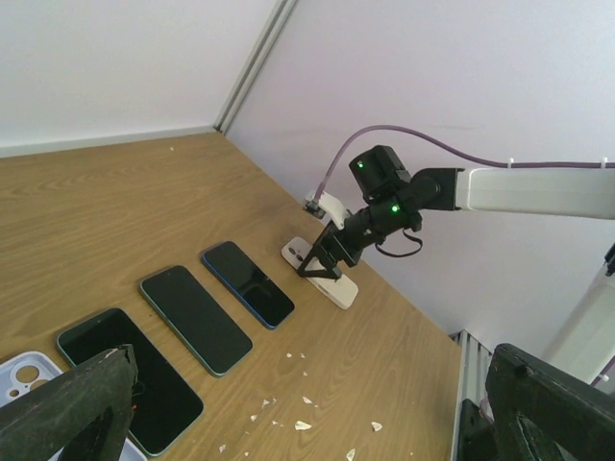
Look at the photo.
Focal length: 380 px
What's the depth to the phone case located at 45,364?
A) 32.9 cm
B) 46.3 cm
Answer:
A
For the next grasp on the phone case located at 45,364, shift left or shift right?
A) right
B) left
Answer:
B
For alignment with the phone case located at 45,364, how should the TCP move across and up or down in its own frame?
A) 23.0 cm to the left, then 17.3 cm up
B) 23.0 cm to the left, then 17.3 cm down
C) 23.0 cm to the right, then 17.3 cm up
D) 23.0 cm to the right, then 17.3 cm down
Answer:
B
